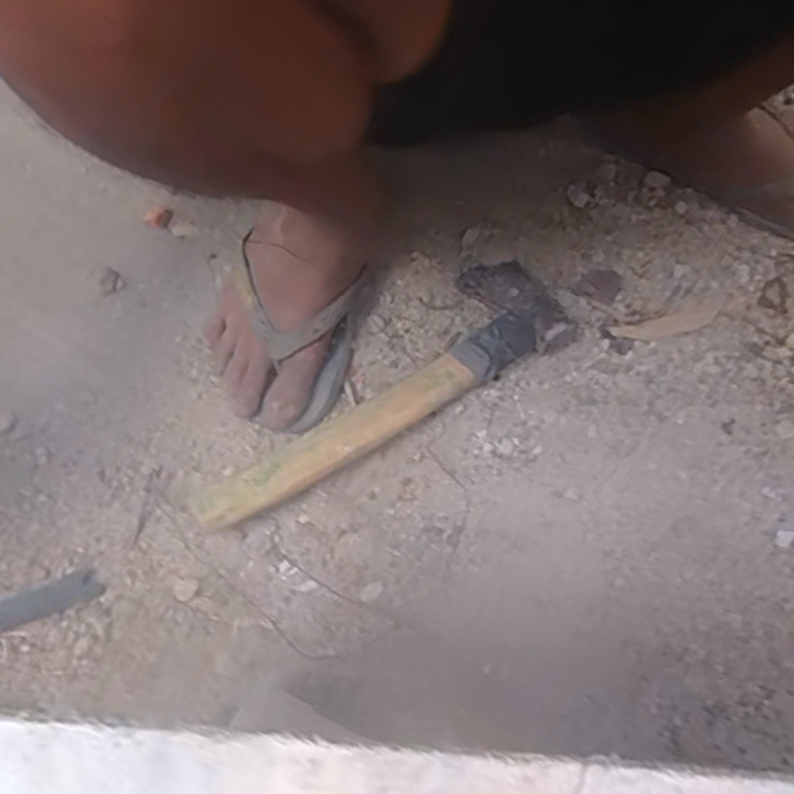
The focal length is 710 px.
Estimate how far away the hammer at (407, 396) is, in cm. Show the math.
Edge pixels: (193, 513), (541, 284)
Physical size parallel to the image plane ~ 30.9 cm
Size in pixels = sqrt((541 - 193)**2 + (513 - 284)**2) = 417 px
Distance = focal length * physical size / size in pixels = 710 * 30.9 / 417 = 52.6 cm
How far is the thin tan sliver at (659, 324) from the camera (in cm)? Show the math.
Edge pixels: (612, 335), (723, 304)
Physical size parallel to the image plane ~ 9.1 cm
Size in pixels = sqrt((723 - 612)**2 + (335 - 304)**2) = 115 px
Distance = focal length * physical size / size in pixels = 710 * 9.1 / 115 = 56.2 cm
